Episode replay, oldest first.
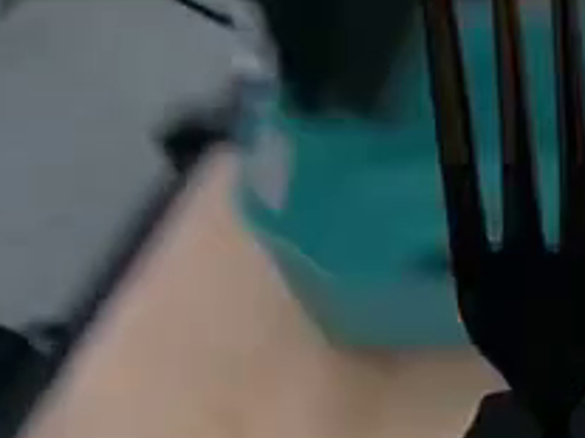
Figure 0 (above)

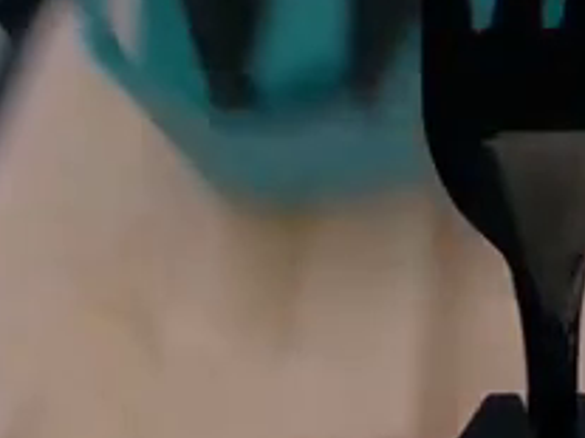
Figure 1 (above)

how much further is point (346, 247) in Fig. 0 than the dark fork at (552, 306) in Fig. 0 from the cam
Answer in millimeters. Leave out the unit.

340

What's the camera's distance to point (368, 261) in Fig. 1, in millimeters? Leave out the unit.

322

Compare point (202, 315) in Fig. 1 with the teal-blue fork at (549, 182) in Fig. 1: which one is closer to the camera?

teal-blue fork at (549, 182) in Fig. 1

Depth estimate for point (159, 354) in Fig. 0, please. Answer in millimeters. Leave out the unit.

424

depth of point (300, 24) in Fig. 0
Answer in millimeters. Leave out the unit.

202

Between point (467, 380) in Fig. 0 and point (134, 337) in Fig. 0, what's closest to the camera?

point (467, 380) in Fig. 0

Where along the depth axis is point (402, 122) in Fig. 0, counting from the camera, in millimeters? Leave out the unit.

457

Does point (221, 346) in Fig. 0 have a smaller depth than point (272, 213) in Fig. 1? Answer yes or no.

No

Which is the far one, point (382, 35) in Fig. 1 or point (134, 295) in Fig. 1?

point (134, 295) in Fig. 1

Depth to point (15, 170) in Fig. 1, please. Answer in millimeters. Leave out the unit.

405

